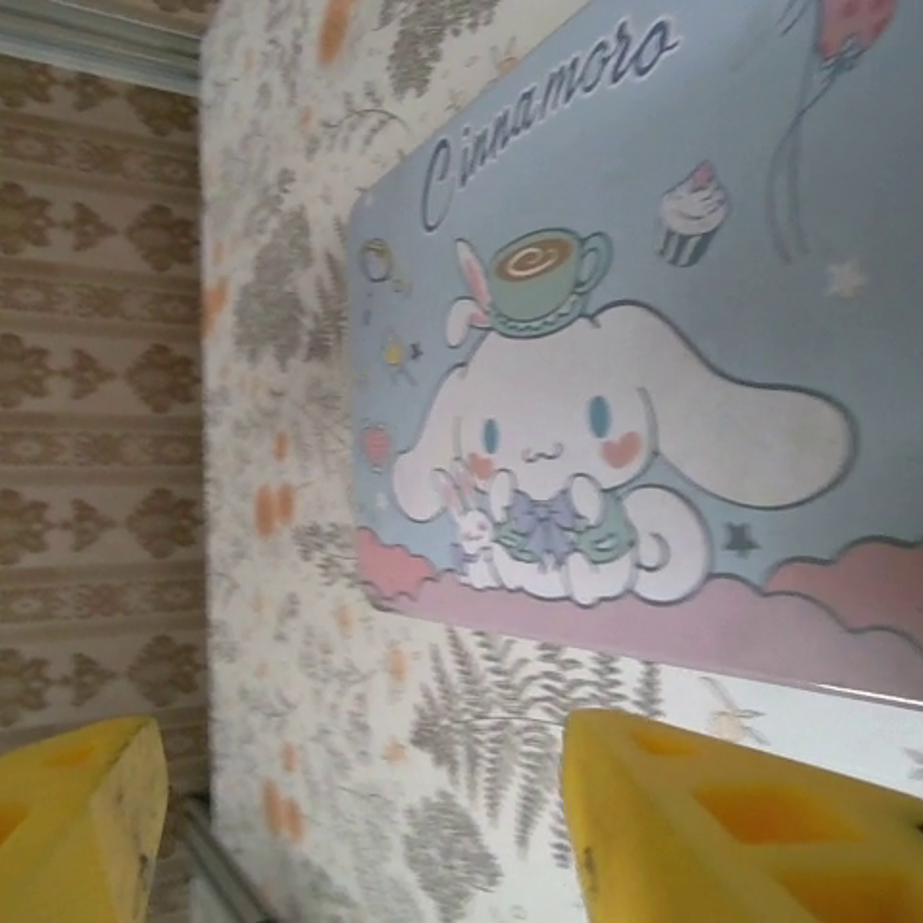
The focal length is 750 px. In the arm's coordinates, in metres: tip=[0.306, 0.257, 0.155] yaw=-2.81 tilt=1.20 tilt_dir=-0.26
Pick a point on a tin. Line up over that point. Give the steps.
Tin: pixel (656, 368)
Spot straight below the gripper: (728, 693)
Gap right in the image ~ -0.007 m
Gap up in the image ~ 0.055 m
Image right, in the arm's axes = (cos(yaw), sin(yaw)) = (cos(-2.81), sin(-2.81)) = (-0.946, -0.326)
Image up, in the arm's axes = (-sin(yaw), cos(yaw)) = (0.326, -0.946)
Move = gap right * image right + gap up * image up = -0.007 * (-0.946, -0.326) + 0.055 * (0.326, -0.946) = (0.025, -0.050) m
New position = tip + move = (0.306, 0.257) + (0.025, -0.050) = (0.331, 0.207) m
Distance to move = sqrt(0.025**2 + (-0.050)**2) = 0.056 m
Lined up before the move (within 0.02 m)? 0.056 >= 0.02, so no
